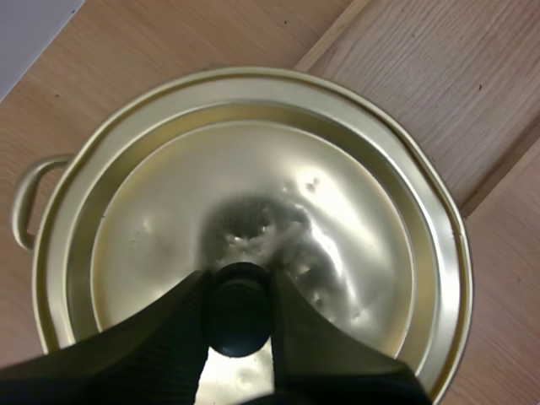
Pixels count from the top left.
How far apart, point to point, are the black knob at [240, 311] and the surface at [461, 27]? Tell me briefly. About 0.243 m.
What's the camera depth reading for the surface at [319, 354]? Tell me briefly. Close to 0.065 m.
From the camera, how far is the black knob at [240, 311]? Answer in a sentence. The black knob at [240, 311] sits about 0.112 m away.
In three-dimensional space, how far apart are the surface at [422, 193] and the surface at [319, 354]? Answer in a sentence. It comes to 0.083 m.
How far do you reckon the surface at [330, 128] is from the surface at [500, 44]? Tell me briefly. Straight line: 0.190 m.
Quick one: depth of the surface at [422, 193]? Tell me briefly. Close to 0.124 m.
